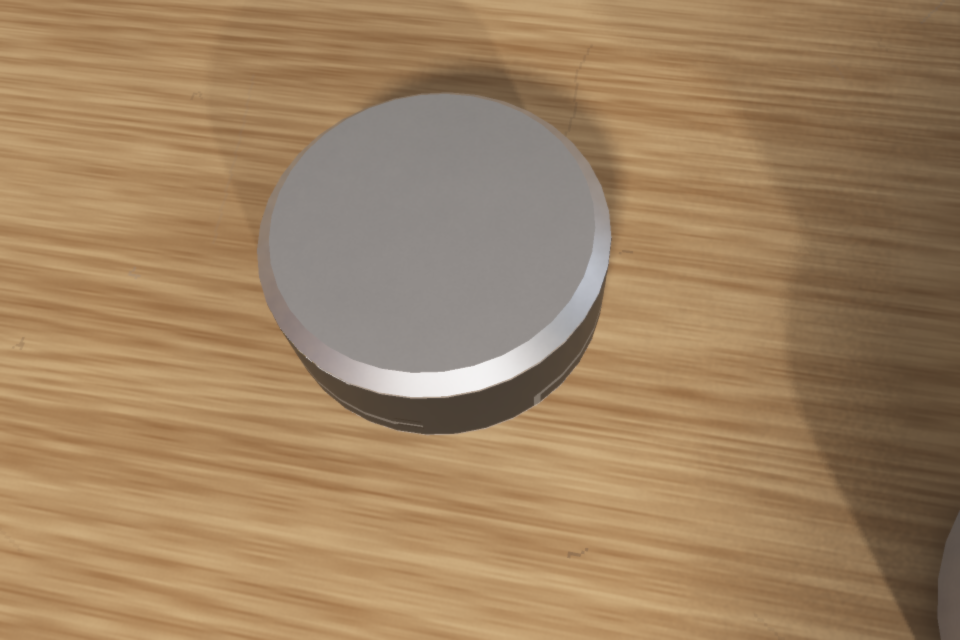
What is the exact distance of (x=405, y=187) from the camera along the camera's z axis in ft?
0.649

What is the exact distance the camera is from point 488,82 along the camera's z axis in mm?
256

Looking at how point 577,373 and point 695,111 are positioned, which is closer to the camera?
point 577,373

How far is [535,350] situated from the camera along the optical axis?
0.589ft

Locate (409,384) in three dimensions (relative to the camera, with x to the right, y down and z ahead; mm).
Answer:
(-15, 14, 178)

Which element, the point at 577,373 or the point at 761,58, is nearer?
the point at 577,373

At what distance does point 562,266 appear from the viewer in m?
0.186

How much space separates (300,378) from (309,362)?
30mm

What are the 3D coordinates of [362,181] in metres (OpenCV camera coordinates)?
(-0.029, -0.034, 0.199)

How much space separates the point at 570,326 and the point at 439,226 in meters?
0.039

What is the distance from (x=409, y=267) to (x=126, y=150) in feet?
0.393

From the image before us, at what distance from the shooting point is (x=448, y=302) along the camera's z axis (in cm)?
18.4

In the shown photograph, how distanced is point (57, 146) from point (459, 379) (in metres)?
0.163

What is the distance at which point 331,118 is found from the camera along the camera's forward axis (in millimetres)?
253

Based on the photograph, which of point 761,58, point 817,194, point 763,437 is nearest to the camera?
point 763,437

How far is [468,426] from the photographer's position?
198 millimetres

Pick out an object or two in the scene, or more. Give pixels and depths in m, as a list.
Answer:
- can [437,261]: 0.188 m

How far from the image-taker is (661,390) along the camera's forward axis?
0.209 metres
